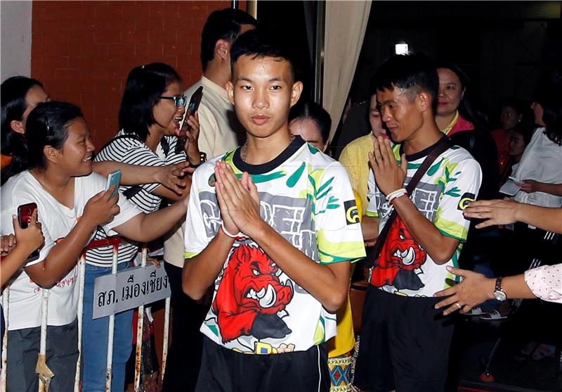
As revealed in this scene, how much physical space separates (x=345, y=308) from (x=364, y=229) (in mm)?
439

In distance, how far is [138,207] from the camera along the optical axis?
3.45m

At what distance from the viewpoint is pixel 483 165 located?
4.20m

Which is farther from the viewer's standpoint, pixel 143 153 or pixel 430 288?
pixel 143 153

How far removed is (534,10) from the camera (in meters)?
17.3

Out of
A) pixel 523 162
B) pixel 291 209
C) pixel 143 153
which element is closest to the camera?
pixel 291 209

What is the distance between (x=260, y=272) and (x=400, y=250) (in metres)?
1.13

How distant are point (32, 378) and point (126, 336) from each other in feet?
2.51

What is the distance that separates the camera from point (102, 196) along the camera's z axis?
304cm

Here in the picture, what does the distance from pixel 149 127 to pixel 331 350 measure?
5.46ft

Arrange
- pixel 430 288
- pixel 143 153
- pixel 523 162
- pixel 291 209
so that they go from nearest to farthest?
pixel 291 209 → pixel 430 288 → pixel 143 153 → pixel 523 162

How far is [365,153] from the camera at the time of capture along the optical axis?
150 inches

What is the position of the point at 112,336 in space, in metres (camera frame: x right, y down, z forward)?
(-0.89, 0.74, 3.63)

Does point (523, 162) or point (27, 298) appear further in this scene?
point (523, 162)

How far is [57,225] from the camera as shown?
10.1 feet

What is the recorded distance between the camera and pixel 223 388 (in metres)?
2.16

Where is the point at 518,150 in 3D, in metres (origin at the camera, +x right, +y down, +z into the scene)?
(2.74, -0.53, 7.93)

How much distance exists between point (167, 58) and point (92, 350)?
2.85 m

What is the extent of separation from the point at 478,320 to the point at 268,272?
5064 mm

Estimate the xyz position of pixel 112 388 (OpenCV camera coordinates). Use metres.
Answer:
(-0.94, 1.07, 3.83)

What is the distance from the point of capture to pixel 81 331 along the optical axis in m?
3.52

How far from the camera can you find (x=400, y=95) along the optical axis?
313 cm

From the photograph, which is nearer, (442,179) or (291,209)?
(291,209)
